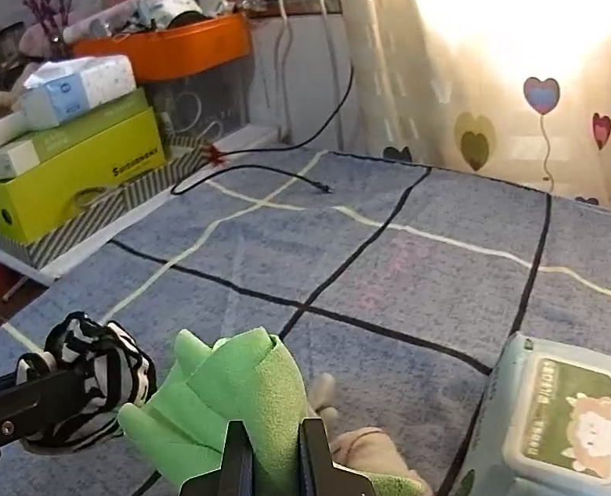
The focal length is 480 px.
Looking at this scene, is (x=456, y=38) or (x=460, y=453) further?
(x=456, y=38)

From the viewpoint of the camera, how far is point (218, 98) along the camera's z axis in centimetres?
80.1

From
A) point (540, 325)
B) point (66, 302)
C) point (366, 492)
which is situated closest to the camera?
point (366, 492)

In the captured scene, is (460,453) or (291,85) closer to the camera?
(460,453)

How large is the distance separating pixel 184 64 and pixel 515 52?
458 millimetres

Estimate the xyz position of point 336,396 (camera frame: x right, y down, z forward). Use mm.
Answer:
(22, 103, 324)

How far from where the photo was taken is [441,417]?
29.2 cm

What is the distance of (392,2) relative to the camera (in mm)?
562

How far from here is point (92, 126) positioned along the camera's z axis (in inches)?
23.86

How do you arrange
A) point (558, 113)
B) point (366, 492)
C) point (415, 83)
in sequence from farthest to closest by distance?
1. point (415, 83)
2. point (558, 113)
3. point (366, 492)

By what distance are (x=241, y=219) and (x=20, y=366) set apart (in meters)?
0.388

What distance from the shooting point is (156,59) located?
653mm

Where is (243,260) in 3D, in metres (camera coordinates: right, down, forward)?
(-0.061, 0.012, 0.470)

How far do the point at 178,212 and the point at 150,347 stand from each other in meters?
0.227

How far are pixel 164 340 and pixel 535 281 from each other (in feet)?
1.091

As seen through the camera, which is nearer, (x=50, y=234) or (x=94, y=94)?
(x=50, y=234)

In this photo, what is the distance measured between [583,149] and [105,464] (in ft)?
2.014

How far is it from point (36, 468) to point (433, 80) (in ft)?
2.005

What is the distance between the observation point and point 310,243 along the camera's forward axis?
1.584 ft

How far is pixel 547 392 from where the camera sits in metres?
0.225

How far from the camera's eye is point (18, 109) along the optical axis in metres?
0.571

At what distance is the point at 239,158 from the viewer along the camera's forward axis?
0.697m

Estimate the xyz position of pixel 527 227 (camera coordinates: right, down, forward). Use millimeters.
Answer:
(238, -28, 479)
